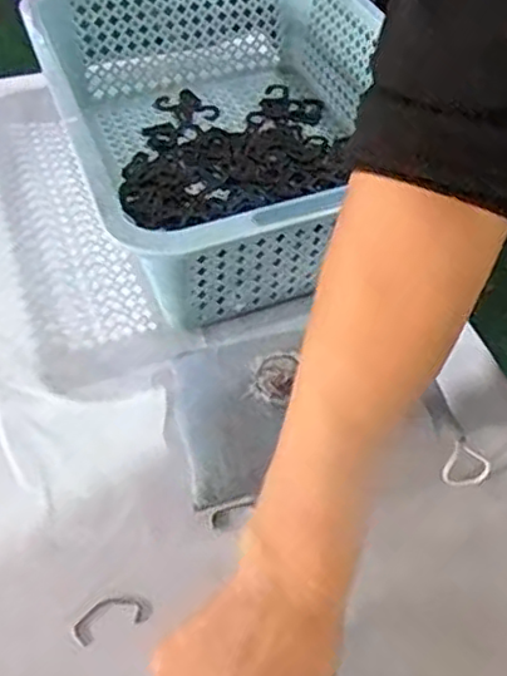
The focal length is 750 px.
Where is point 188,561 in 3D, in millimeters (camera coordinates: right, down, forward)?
(-34, 120, 435)

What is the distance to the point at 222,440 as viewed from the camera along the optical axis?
45.2 centimetres

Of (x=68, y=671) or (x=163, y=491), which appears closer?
(x=68, y=671)

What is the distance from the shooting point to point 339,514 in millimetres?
321

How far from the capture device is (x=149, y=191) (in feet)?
2.116

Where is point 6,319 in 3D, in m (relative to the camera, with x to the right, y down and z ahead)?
(-0.176, -0.017, 0.560)

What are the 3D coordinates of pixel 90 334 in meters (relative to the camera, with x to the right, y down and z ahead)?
(-0.114, -0.005, 0.551)

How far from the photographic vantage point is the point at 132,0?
2.304ft

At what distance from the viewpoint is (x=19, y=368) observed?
529mm

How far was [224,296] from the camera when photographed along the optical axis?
1.725 ft

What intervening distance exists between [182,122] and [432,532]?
46.7 cm

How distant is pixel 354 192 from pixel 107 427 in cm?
25.2

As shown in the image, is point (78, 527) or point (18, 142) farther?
point (18, 142)

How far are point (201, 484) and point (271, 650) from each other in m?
0.139

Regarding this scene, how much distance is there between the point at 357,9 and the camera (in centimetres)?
67.2

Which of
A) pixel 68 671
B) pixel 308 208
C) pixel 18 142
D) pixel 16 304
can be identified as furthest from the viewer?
pixel 18 142

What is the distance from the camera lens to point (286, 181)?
25.95 inches

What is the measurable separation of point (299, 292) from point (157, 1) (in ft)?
1.180

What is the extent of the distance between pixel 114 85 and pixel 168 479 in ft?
1.435

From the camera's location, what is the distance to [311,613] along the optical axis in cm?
32.1

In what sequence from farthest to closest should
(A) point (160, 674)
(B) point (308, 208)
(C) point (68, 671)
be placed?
1. (B) point (308, 208)
2. (C) point (68, 671)
3. (A) point (160, 674)

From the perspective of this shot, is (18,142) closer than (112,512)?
No
